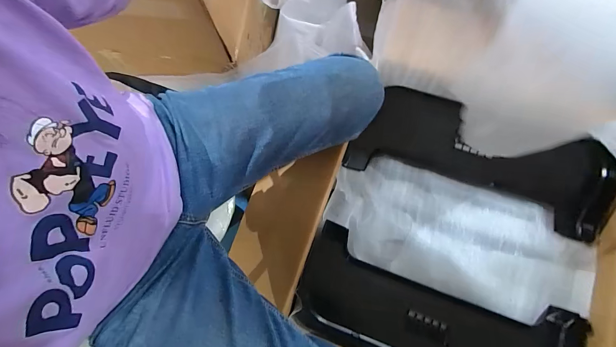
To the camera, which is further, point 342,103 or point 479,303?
point 479,303

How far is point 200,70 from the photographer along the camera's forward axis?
0.650 m

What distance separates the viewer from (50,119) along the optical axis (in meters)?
0.198

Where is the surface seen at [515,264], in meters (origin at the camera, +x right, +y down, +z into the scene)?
(0.404, 0.177, 0.572)

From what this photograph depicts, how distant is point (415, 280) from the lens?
1.837 ft

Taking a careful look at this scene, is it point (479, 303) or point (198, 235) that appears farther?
point (479, 303)

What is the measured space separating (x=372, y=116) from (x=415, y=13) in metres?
0.167

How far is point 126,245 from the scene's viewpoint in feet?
0.955

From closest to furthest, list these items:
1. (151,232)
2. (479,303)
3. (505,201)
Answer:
(151,232), (479,303), (505,201)

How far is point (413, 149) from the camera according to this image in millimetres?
618

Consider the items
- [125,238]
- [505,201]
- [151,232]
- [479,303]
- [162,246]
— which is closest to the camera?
[125,238]

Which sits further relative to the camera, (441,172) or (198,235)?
(441,172)

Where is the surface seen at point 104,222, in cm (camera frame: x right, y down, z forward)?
(-17.5, 4.2, 25.3)

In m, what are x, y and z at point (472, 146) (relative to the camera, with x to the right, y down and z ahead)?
(0.331, -0.054, 0.592)

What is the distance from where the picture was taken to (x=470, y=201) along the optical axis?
0.607 m

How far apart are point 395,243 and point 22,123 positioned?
551 millimetres

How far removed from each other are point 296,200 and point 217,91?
0.294 m

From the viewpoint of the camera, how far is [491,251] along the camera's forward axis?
1.906 feet

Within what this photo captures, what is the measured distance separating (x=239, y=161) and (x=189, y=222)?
111 millimetres

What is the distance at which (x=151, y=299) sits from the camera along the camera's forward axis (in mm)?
360

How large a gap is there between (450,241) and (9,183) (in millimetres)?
628

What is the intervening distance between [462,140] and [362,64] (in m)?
0.273

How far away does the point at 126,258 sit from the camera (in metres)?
0.295
